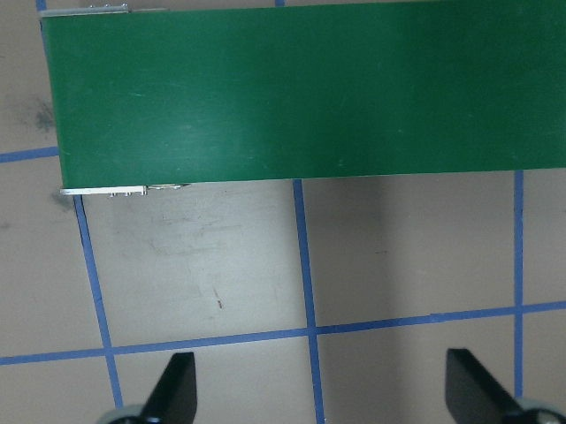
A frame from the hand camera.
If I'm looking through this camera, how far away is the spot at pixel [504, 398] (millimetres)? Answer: 111 millimetres
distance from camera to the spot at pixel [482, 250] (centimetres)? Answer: 46.4 centimetres
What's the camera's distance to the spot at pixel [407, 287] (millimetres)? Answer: 471 millimetres
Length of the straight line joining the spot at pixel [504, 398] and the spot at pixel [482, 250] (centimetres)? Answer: 38.8 centimetres
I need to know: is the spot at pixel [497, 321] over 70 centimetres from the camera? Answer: no
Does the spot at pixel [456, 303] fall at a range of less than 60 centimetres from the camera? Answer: yes
